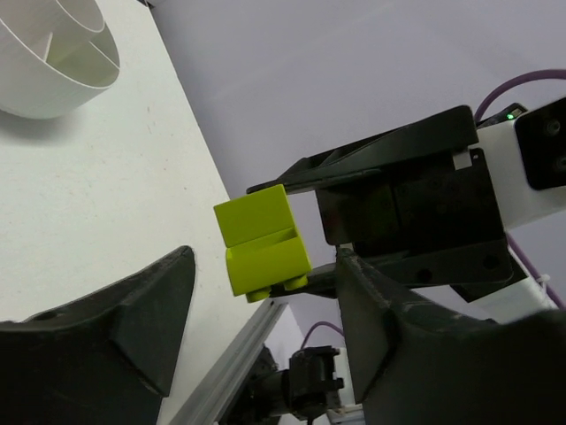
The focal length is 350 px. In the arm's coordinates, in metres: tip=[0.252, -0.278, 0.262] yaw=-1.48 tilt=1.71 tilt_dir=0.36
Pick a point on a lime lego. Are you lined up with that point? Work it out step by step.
Lime lego: pixel (261, 243)
Spot straight below the gripper: (263, 254)
Offset right in the picture ~ -0.006 m
Offset up in the picture ~ 0.000 m
Picture right, in the arm's axes = (cos(yaw), sin(yaw)) = (cos(-1.48), sin(-1.48)) = (0.091, -0.996)
Picture up, in the arm's axes = (-sin(yaw), cos(yaw)) = (0.996, 0.091)
Move = offset right * picture right + offset up * picture up = -0.006 * (0.091, -0.996) + 0.000 * (0.996, 0.091) = (-0.001, 0.006) m
Target = tip + move = (0.252, -0.278) + (-0.001, 0.006) = (0.251, -0.272) m
Distance to move = sqrt((-0.001)**2 + 0.006**2) = 0.006 m
Lined up (within 0.02 m)? 0.006 < 0.02, so yes
